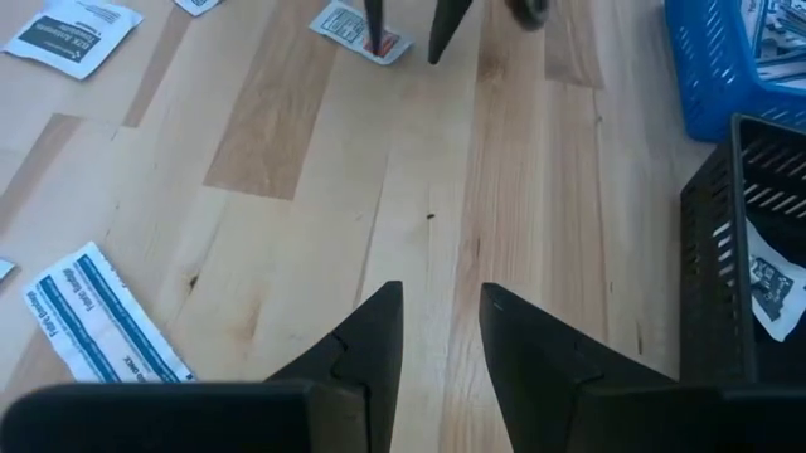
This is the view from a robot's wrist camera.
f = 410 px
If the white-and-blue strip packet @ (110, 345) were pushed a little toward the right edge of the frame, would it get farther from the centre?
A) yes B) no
B)
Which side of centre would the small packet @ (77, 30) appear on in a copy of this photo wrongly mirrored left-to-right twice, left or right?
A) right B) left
B)
